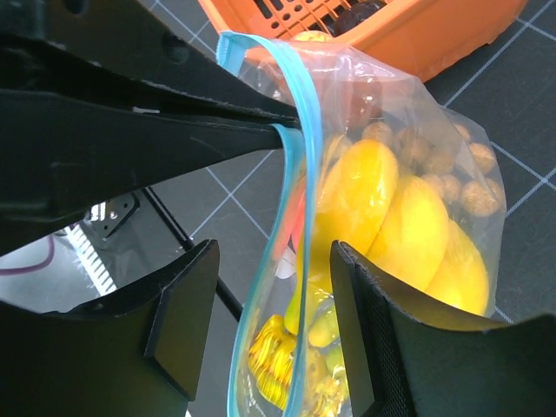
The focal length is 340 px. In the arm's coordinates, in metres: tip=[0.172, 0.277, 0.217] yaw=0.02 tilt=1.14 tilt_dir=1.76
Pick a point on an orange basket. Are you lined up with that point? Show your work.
Orange basket: pixel (420, 36)
Going straight down, the gripper lands at: (347, 271)
Error right in the image ≈ 0.076 m
Error up in the image ≈ 0.152 m
Image right, in the arm's axes = (cos(yaw), sin(yaw)) = (cos(0.02), sin(0.02)) = (1.000, 0.020)
Image up, in the arm's axes = (-sin(yaw), cos(yaw)) = (-0.020, 1.000)
Move = error right * image right + error up * image up = 0.076 * (1.000, 0.020) + 0.152 * (-0.020, 1.000) = (0.073, 0.154) m
New position = tip + move = (0.172, 0.277) + (0.073, 0.154) = (0.245, 0.431) m
Length of the move = sqrt(0.073^2 + 0.154^2) = 0.170 m
Lined up (within 0.02 m)? 0.170 >= 0.02, so no
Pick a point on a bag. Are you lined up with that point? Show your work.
Bag: pixel (391, 174)
Going straight down, the gripper lands at: (347, 271)
Error right in the image ≈ 0.052 m
Error up in the image ≈ 0.031 m
Image right, in the arm's axes = (cos(yaw), sin(yaw)) = (cos(0.02), sin(0.02)) = (1.000, 0.020)
Image up, in the arm's axes = (-sin(yaw), cos(yaw)) = (-0.020, 1.000)
Move = error right * image right + error up * image up = 0.052 * (1.000, 0.020) + 0.031 * (-0.020, 1.000) = (0.051, 0.032) m
New position = tip + move = (0.172, 0.277) + (0.051, 0.032) = (0.223, 0.309) m
Length of the move = sqrt(0.051^2 + 0.032^2) = 0.060 m
Lined up (within 0.02 m)? 0.060 >= 0.02, so no
